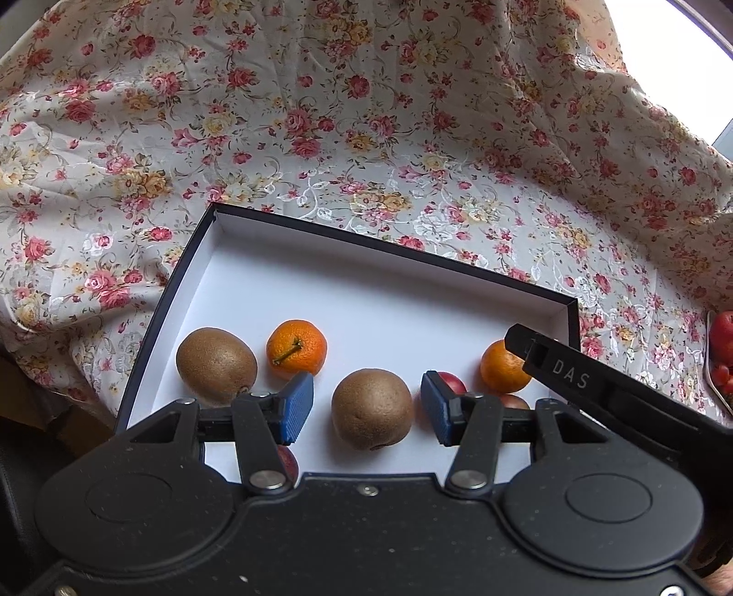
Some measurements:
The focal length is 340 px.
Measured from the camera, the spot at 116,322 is 0.244 metres away.
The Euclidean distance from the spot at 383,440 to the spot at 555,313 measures 0.195 metres.
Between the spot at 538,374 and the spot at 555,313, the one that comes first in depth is the spot at 538,374.
